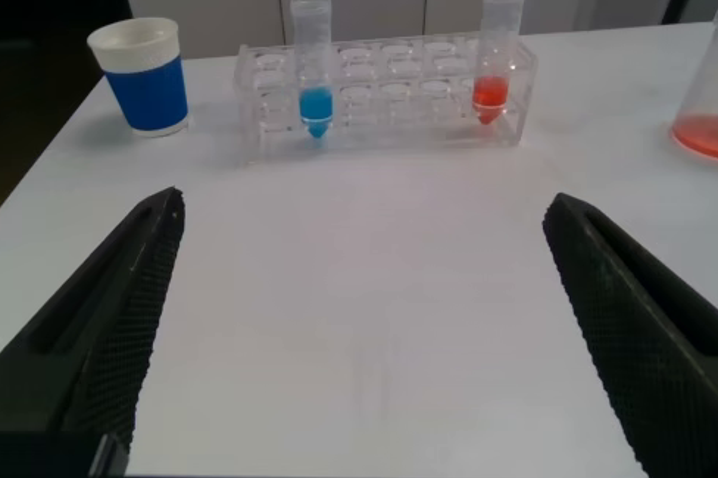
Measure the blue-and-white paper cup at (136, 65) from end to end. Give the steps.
Real size ≈ 10.8 cm
Endpoints: (130, 19), (145, 134)
Apparent size = √((145 − 130)² + (134 − 19)²) = 116 px
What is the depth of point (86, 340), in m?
0.074
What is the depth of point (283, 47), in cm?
41.3
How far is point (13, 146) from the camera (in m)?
2.085
